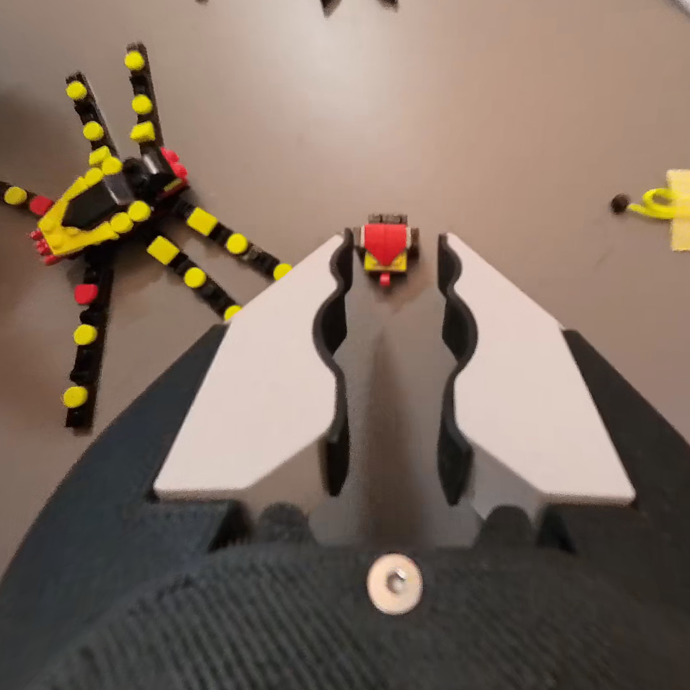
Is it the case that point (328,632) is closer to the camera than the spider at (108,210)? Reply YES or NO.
YES

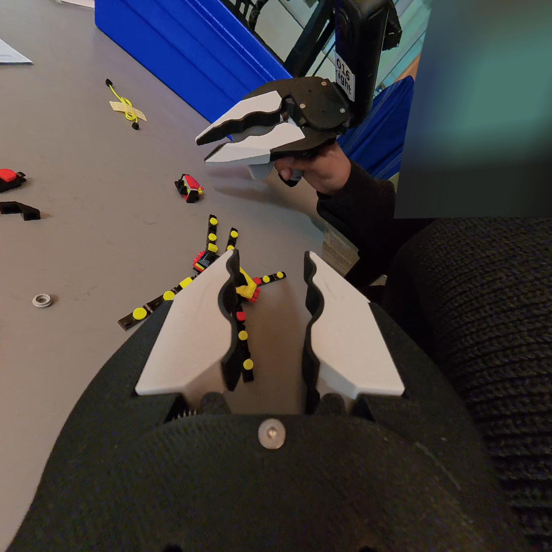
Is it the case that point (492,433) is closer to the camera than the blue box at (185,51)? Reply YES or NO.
YES

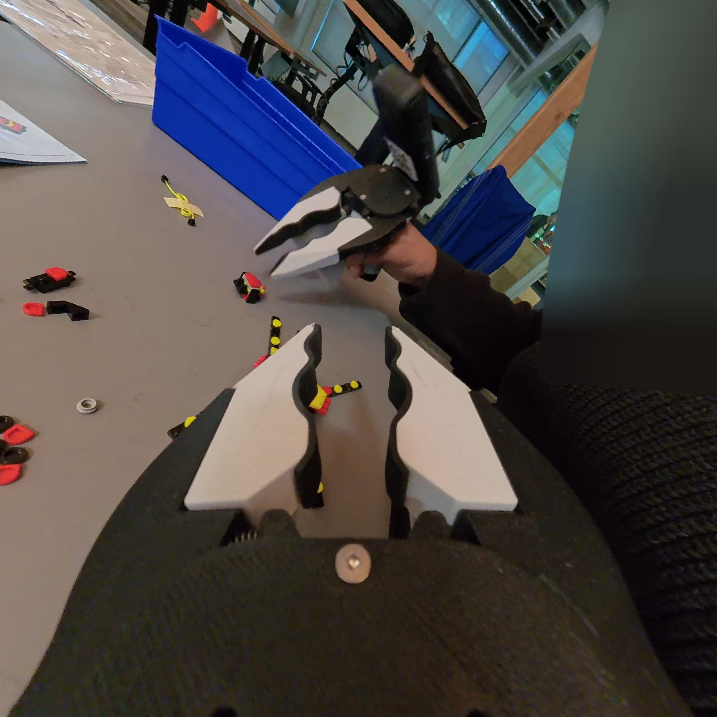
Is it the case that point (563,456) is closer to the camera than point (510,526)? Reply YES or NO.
NO

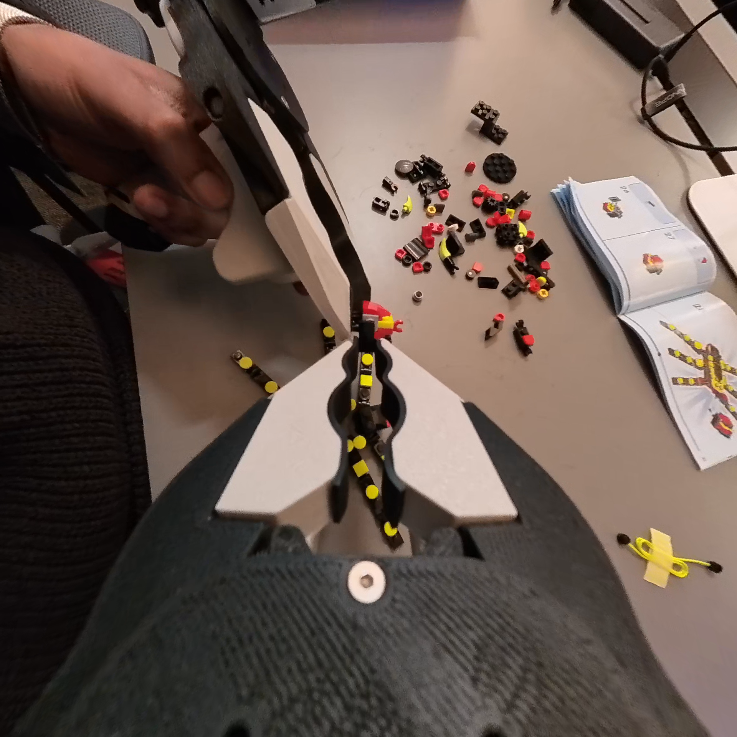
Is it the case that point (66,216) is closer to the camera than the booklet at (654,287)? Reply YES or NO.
NO

